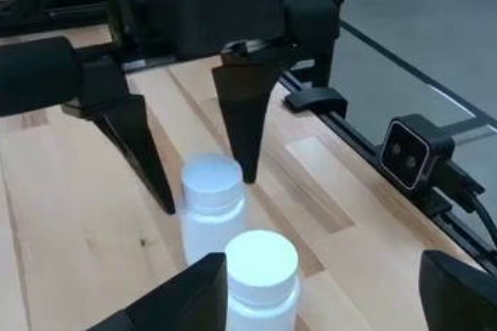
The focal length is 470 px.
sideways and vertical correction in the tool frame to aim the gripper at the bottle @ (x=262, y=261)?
left by 22 mm, down by 50 mm
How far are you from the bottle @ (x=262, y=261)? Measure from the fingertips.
112 mm
